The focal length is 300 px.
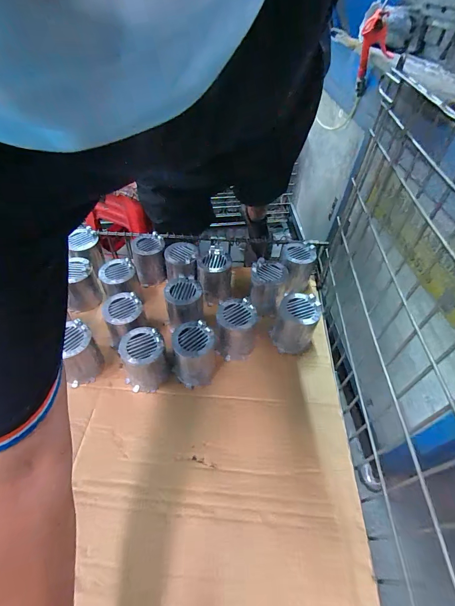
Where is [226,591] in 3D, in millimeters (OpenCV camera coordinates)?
(-2, 407, 440)

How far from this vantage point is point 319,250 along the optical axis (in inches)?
33.14

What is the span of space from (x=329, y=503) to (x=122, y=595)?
13.31 inches

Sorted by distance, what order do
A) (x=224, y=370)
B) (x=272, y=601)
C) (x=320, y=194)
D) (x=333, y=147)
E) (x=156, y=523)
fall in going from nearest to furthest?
(x=272, y=601), (x=156, y=523), (x=224, y=370), (x=333, y=147), (x=320, y=194)

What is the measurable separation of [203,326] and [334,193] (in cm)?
74.3

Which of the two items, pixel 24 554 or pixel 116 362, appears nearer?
pixel 24 554

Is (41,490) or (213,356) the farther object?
(213,356)

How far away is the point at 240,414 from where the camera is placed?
60.7 cm

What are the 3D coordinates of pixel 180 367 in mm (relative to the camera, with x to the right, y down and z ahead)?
(-97, 132, 621)

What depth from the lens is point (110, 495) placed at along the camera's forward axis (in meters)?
0.507

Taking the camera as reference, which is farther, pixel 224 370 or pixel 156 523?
pixel 224 370

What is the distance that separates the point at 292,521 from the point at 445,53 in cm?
111.0

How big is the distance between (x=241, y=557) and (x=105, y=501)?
0.754 ft

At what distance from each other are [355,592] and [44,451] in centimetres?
47.8

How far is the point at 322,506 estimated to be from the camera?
514mm

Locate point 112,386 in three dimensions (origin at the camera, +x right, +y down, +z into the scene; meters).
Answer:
(-0.248, 0.179, 0.644)

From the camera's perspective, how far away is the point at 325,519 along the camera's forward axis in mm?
502

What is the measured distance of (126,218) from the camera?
37.74 inches

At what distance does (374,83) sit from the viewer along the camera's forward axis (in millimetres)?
771

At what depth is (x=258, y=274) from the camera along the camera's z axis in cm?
72.4

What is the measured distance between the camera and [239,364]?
0.762 metres

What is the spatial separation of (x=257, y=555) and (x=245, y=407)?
227 mm

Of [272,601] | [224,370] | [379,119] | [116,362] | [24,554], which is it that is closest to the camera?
[24,554]
